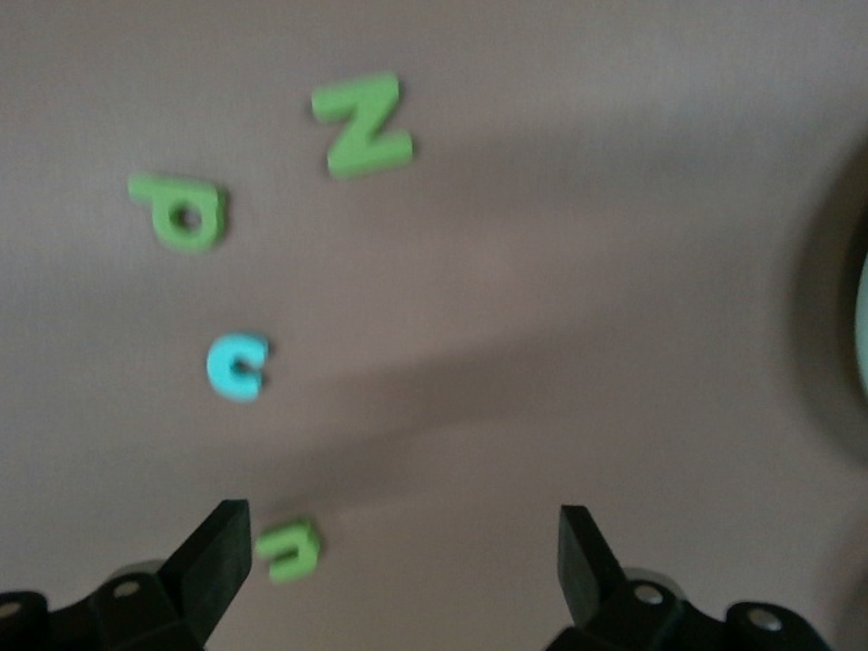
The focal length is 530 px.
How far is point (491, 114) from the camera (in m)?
0.20
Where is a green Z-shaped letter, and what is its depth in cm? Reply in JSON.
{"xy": [366, 101], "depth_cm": 19.2}
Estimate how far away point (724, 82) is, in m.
0.20
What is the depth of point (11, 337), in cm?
20.7
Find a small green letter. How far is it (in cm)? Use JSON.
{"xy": [172, 197], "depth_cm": 19.4}
